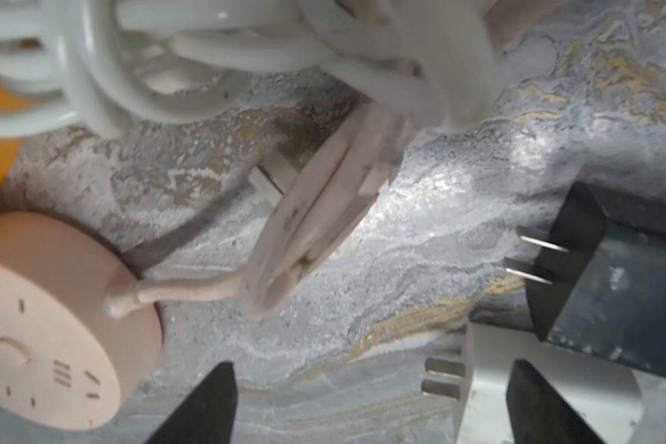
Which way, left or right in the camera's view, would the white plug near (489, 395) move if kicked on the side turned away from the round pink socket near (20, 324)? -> left
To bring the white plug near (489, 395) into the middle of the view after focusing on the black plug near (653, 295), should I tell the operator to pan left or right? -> left
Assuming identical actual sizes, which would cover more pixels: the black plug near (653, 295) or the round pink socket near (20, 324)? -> the black plug
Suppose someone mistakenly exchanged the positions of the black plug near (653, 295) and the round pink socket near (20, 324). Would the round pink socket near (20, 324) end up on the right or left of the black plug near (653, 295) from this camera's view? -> right
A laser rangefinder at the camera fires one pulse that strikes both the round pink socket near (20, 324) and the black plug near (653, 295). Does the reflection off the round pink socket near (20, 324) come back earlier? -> no
